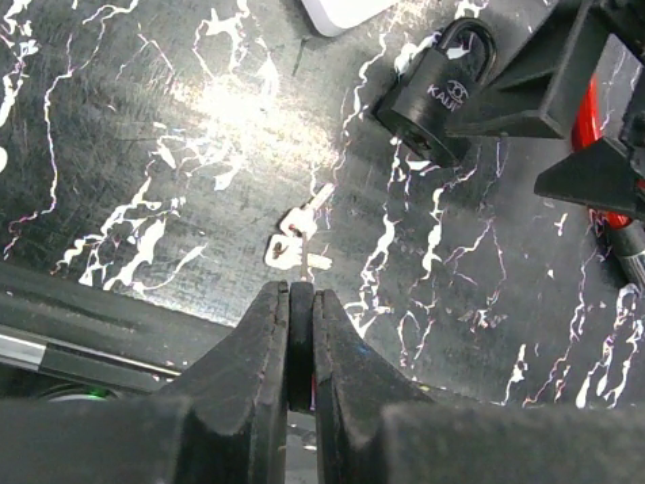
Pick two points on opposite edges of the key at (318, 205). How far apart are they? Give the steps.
Actual size ≈ 3.6 cm
Edges: (291, 234), (334, 190)
Apparent size = √((334 - 291)² + (234 - 190)²) = 62 px
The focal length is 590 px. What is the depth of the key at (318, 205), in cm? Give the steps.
Depth = focal length × actual size / apparent size = 590 × 3.6 / 62 = 34.3 cm
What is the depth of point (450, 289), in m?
0.378
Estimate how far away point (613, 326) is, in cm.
42.8
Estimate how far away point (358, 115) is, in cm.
34.8
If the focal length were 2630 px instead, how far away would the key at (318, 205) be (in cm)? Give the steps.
Depth = focal length × actual size / apparent size = 2630 × 3.6 / 62 = 152.7 cm
